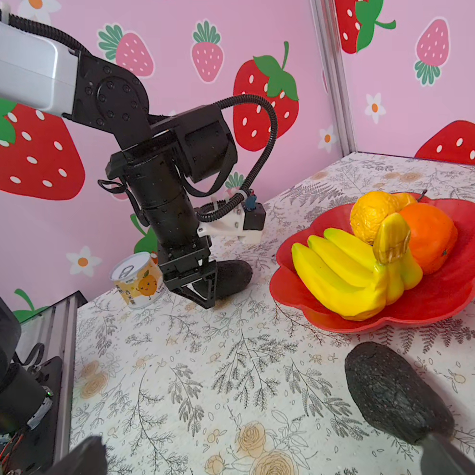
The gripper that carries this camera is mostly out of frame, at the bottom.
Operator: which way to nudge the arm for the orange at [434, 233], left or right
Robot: right
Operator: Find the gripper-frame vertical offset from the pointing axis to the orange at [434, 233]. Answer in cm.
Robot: 3.4 down
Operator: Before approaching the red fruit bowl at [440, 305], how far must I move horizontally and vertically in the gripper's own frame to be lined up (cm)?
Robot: 17.0 right, then 7.7 down
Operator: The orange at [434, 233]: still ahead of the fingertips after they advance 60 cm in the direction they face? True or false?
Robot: False
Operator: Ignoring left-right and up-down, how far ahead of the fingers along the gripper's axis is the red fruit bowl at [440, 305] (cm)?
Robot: 19.5
